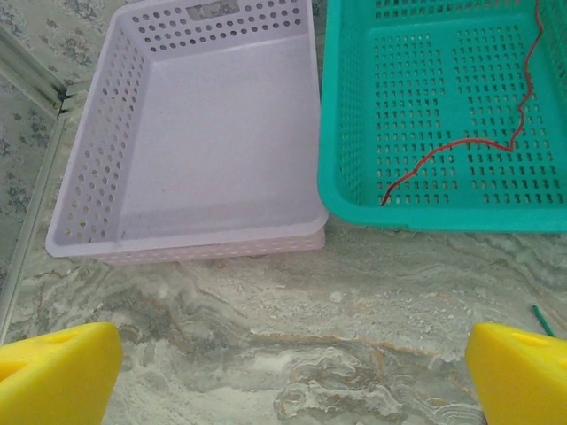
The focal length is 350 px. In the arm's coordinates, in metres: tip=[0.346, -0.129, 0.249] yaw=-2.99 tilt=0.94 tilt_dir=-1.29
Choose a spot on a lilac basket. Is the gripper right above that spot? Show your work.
Lilac basket: at (88, 159)
Spot straight below the gripper: (338, 378)
Gap right in the picture ≈ -0.248 m
Gap up in the picture ≈ 0.208 m
Picture right, in the arm's axes = (cos(yaw), sin(yaw)) = (cos(-2.99), sin(-2.99)) = (-0.989, -0.151)
Picture up, in the arm's axes = (-sin(yaw), cos(yaw)) = (0.151, -0.989)
Move = gap right * picture right + gap up * picture up = -0.248 * (-0.989, -0.151) + 0.208 * (0.151, -0.989) = (0.277, -0.168) m
Target = tip + move = (0.346, -0.129) + (0.277, -0.168) = (0.623, -0.297) m
Distance to move = sqrt(0.277^2 + (-0.168)^2) = 0.324 m
Lined up (within 0.02 m)? 0.324 >= 0.02, so no
